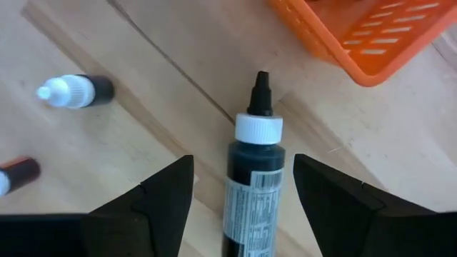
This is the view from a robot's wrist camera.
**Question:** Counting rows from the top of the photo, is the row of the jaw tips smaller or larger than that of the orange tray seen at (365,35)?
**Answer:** Larger.

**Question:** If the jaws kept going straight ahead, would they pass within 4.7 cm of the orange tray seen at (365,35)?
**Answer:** Nope.

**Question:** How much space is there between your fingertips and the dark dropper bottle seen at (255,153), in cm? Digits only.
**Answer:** 1.8

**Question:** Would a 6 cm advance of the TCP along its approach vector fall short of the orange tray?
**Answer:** Nope.

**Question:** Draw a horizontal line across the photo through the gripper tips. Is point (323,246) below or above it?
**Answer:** Below.

